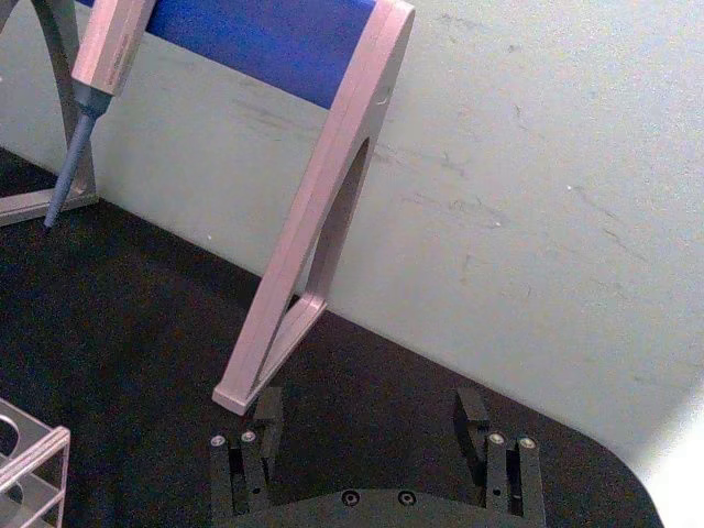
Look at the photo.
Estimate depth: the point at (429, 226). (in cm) approximately 40.2 cm
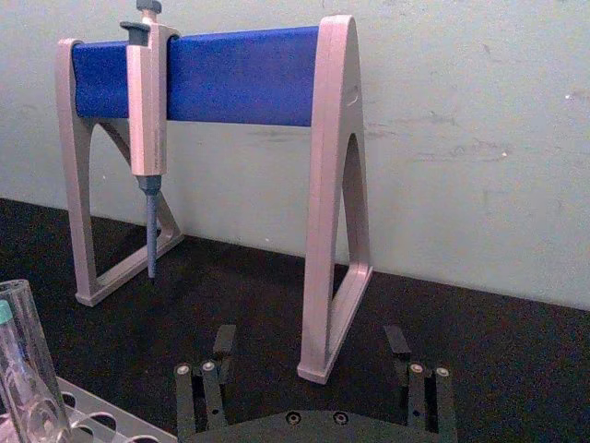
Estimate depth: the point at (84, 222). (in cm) approximately 39.1 cm
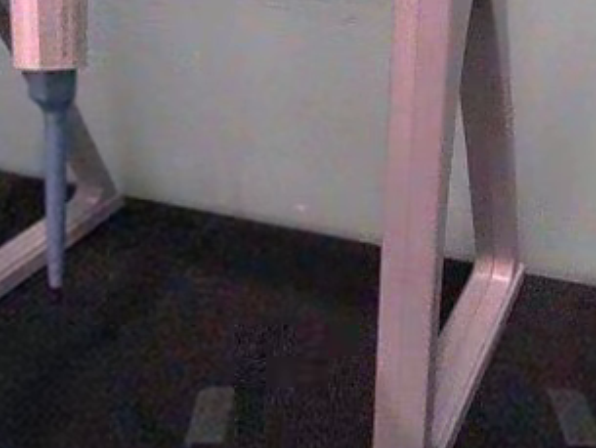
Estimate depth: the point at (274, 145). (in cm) approximately 48.7 cm
